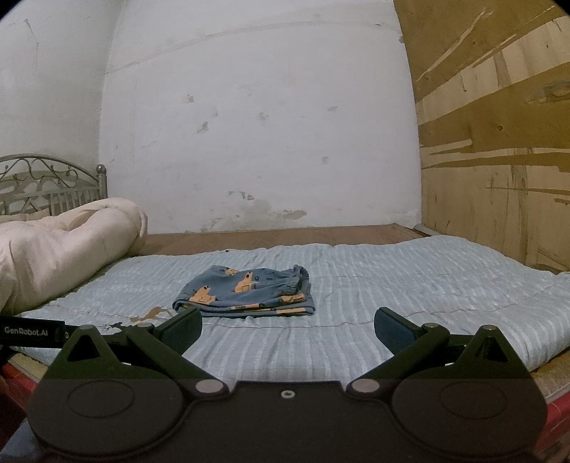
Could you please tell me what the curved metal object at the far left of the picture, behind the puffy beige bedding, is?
A metal headboard
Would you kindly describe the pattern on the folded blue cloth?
It has orange figures printed on a blue background.
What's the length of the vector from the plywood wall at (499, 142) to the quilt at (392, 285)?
Approx. 76.1cm.
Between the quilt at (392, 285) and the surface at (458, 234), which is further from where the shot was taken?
The surface at (458, 234).
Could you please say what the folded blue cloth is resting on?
The pale bed cover
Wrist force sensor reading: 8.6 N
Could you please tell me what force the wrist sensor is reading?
The wrist force sensor is reading 8.6 N.
